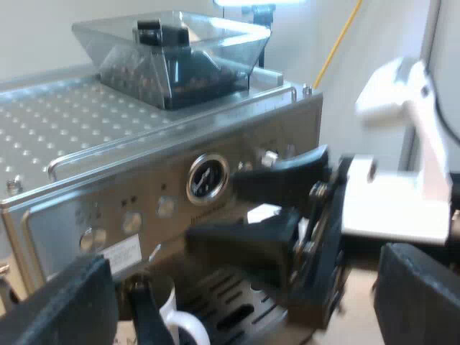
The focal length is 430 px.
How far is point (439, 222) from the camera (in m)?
0.21
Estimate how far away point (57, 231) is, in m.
0.28
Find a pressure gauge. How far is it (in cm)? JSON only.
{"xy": [208, 178], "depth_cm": 36.2}
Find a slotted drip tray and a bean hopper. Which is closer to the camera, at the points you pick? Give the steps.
Slotted drip tray: pixel (230, 302), depth ≈ 54.4 cm
Bean hopper: pixel (172, 54), depth ≈ 35.8 cm
Comparison: 35.8 < 54.4
Closer to the camera: bean hopper
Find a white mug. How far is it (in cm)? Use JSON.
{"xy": [175, 316], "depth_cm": 41.9}
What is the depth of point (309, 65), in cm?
143.4
